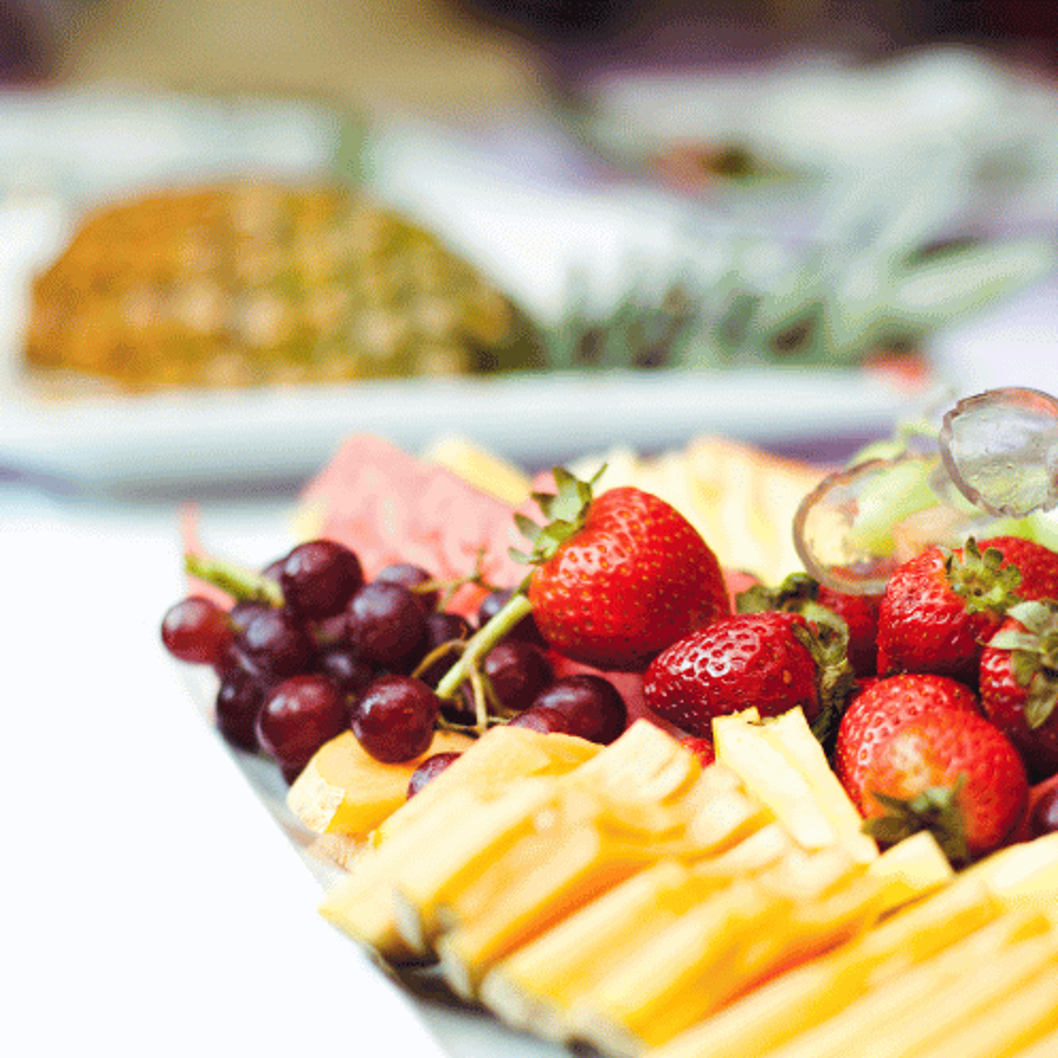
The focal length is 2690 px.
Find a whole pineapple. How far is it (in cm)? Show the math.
Location: (262, 292)
Opposite edges: (32, 288), (524, 318)
Size in the image = √((524 - 32)² + (318 - 288)²) = 493 px
Actual size ≈ 17.8 cm
Depth = focal length · actual size / size in the image = 2690 · 17.8 / 493 = 97.1 cm
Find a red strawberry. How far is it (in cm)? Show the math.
Location: (618, 573)
Opposite edges: (518, 522), (712, 620)
Size in the image = √((712 - 518)² + (620 - 522)²) = 217 px
Actual size ≈ 4.9 cm
Depth = focal length · actual size / size in the image = 2690 · 4.9 / 217 = 60.7 cm
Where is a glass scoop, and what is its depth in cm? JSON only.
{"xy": [999, 467], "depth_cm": 58.4}
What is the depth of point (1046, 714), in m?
0.544
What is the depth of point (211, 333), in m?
0.955
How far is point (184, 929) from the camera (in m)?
0.556
